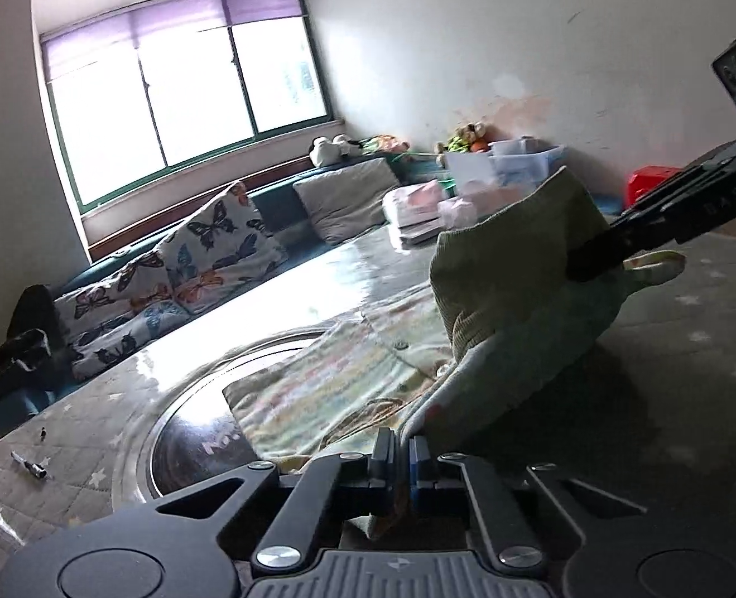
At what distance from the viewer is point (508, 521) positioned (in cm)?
6.4

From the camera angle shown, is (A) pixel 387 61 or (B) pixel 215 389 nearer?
(B) pixel 215 389

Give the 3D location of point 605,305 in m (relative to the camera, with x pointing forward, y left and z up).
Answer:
(0.192, -0.123, -0.001)

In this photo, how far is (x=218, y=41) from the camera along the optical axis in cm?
253.1

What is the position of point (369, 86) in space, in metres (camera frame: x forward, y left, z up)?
(2.743, 0.017, 1.547)

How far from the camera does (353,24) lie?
256.2 cm

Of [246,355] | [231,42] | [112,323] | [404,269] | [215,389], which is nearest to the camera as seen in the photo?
[215,389]

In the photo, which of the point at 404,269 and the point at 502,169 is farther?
the point at 502,169

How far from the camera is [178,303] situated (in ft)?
5.80

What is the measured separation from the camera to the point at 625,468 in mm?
197

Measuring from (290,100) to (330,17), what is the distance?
0.75 metres

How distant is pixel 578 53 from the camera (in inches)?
59.75

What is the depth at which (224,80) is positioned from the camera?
264.9cm

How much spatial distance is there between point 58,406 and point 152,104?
2.65 m

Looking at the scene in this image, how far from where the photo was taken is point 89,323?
1.58 m

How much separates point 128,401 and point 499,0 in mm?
2306

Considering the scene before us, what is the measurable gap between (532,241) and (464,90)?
7.687 feet

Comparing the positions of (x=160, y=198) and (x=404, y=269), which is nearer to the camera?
(x=404, y=269)

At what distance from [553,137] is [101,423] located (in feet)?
7.03

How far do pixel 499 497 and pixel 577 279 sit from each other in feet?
0.49

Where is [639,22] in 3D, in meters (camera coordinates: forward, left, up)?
(1.200, -1.117, 1.242)

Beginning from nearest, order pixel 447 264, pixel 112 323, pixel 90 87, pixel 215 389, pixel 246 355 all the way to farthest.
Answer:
pixel 447 264 < pixel 215 389 < pixel 246 355 < pixel 112 323 < pixel 90 87

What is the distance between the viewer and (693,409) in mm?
214
